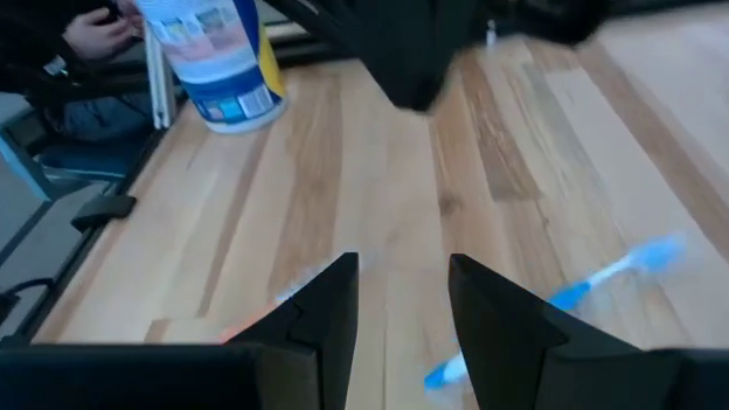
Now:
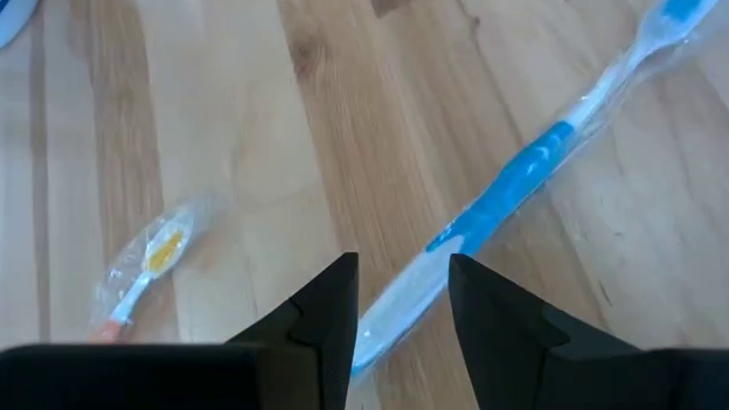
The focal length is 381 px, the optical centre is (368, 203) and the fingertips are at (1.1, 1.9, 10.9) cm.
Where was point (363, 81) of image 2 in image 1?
[480, 227]
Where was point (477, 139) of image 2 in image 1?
[540, 273]
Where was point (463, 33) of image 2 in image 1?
[539, 224]
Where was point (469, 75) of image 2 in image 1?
[540, 243]
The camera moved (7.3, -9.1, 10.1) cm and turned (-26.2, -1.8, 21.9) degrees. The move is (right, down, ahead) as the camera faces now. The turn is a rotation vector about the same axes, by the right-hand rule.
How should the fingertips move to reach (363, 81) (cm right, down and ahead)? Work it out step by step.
Match in image 1: (480, 227)
Lens distortion: small
Corrected for the turn = (480, 227) rotated by (26.2, 1.8, -21.9) degrees = (471, -6)
Shift in x = 471 − 363 = 108 px
Pixels from centre = 471 − 368 = 103 px
Depth = (focal length × move right − pixels from centre × move ahead) ÷ shift = (381 × 7.3 − 103 × 10.1) ÷ 108 = (2781.3 − 1040.3) ÷ 108 = 1741 ÷ 108 = 16.1 cm
Right of the camera = (x − centre x) × depth ÷ focal length = (363 − 368) × 16.1 ÷ 381 = -0.2 cm
Down from the camera = (y − centre y) × depth ÷ focal length = (81 − 203) × 16.1 ÷ 381 = -5.2 cm
Offset = (right, down, depth) − fingertips = (-0.2, -5.2, 16.1) − (1.1, 1.9, 10.9) = (-1.3, -7.1, 5.2) cm
Would closing now pinch that exact spot? no
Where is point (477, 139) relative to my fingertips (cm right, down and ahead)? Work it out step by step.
Match in image 1: (540, 273)
Lens distortion: small
Corrected for the turn = (540, 273) rotated by (26.2, 1.8, -21.9) degrees = (546, 20)
Shift in y = 20 − 139 = -119 px
Pixels from centre = 20 − 203 = -183 px
Depth = (focal length × move down − pixels from centre × move ahead) ÷ shift = (381 × (-9.1) − (-183) × 10.1) ÷ (-119) = (-3467.1 − (-1848.3)) ÷ (-119) = -1618.8 ÷ (-119) = 13.6 cm
Right of the camera = (x − centre x) × depth ÷ focal length = (477 − 368) × 13.6 ÷ 381 = 3.9 cm
Down from the camera = (y − centre y) × depth ÷ focal length = (139 − 203) × 13.6 ÷ 381 = -2.3 cm
Offset = (right, down, depth) − fingertips = (3.9, -2.3, 13.6) − (1.1, 1.9, 10.9) = (2.8, -4.2, 2.7) cm
Would closing now pinch that exact spot? no
